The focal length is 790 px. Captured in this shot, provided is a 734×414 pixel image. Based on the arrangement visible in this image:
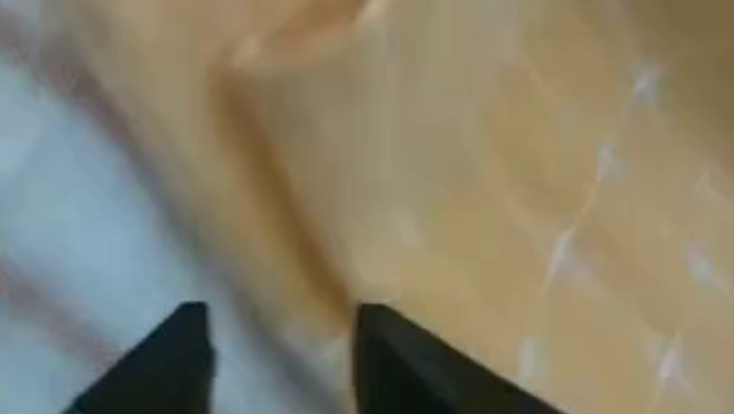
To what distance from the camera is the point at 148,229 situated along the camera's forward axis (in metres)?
0.149

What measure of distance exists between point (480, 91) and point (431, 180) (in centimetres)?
2.8

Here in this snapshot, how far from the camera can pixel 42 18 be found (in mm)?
131

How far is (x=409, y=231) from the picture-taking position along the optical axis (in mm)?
193

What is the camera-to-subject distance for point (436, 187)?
0.199 meters

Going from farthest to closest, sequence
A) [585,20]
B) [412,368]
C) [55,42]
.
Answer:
[585,20] > [55,42] > [412,368]

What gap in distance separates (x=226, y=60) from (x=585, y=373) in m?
0.140

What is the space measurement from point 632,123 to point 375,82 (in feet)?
0.344

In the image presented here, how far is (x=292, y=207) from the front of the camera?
166mm

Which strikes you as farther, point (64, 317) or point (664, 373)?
point (664, 373)

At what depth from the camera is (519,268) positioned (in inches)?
8.66

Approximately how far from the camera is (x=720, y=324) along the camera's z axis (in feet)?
0.905

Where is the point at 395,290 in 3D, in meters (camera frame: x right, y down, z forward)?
(0.006, 0.019, 0.187)

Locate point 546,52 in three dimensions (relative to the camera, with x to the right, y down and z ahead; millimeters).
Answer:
(47, -42, 225)

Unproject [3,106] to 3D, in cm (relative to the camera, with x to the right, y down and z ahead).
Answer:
(-6.2, -1.7, 12.6)

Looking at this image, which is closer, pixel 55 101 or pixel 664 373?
pixel 55 101

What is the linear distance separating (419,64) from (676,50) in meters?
0.097

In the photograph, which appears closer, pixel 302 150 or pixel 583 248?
pixel 302 150

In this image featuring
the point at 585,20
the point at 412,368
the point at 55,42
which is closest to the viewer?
the point at 412,368

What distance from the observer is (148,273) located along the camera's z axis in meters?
0.148

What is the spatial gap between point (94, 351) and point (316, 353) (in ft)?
0.164

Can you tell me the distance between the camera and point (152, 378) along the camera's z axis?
0.253 ft
